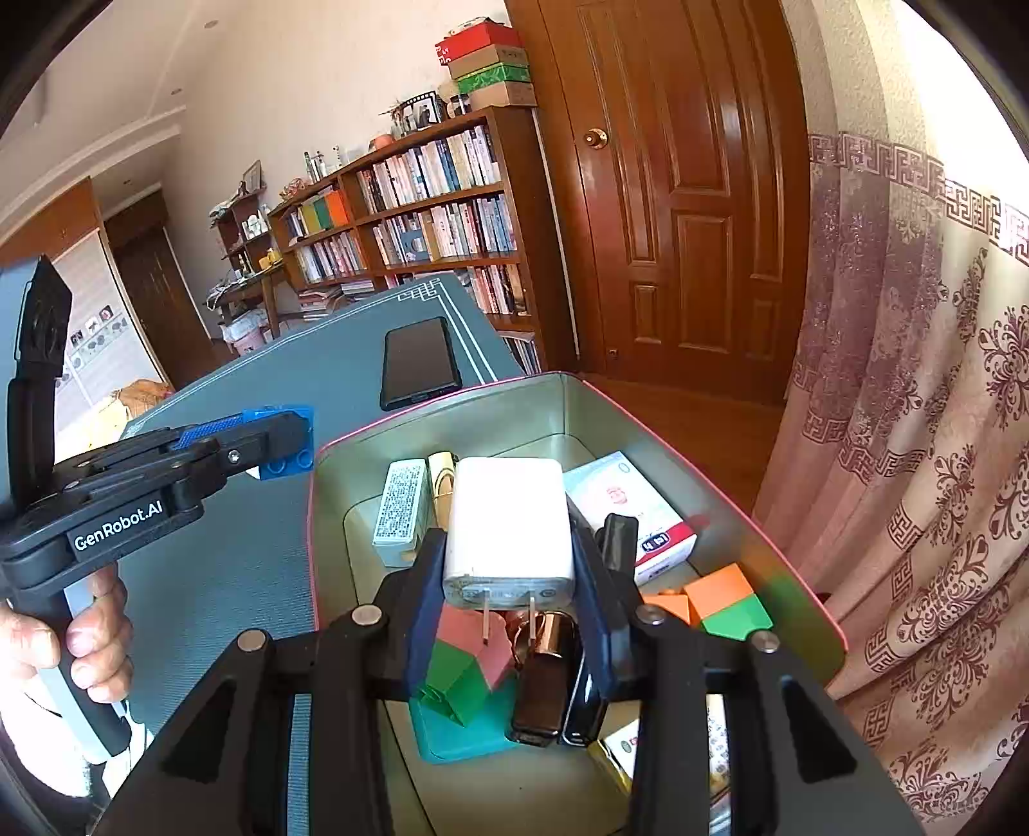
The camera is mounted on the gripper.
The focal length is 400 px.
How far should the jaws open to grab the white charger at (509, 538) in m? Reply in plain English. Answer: The width of the white charger at (509, 538) is 0.035 meters.
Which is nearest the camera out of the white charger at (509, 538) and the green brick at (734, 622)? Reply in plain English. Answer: Of the green brick at (734, 622) and the white charger at (509, 538), the one nearer the lens is the white charger.
